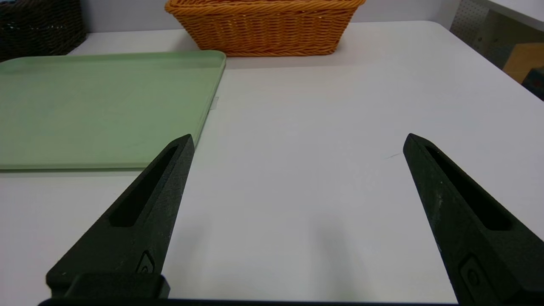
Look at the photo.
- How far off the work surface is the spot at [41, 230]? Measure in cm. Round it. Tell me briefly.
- It's 0 centimetres up.
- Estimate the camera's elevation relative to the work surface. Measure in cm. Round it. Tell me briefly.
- The camera is at 18 centimetres.
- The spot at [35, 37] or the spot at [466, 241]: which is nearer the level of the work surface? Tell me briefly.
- It's the spot at [35, 37].
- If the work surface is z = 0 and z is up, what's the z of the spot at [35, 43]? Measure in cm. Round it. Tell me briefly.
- It's 3 centimetres up.
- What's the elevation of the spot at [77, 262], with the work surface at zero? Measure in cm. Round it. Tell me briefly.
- Its height is 13 centimetres.
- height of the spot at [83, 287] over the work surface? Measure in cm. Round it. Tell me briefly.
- Its height is 13 centimetres.
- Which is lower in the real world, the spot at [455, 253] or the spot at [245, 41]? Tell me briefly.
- The spot at [245, 41] is lower.
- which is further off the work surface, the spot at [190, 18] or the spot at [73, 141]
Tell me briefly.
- The spot at [190, 18] is higher.
